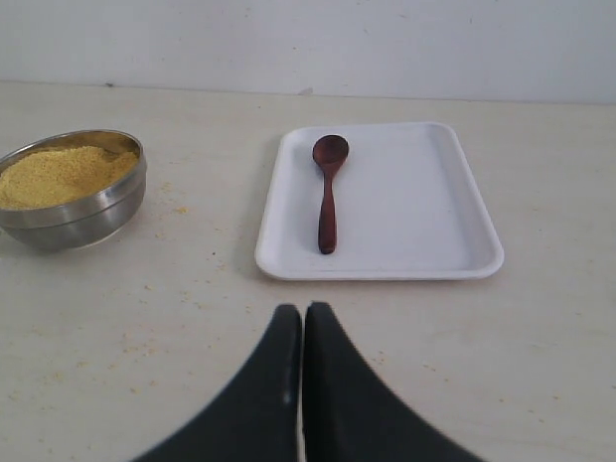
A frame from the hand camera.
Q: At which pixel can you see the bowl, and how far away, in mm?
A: (79, 214), 395 mm
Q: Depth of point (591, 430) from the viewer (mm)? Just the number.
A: 280
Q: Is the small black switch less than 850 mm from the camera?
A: no small black switch in this image
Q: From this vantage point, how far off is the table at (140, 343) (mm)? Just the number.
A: 352
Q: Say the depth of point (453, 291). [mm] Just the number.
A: 370
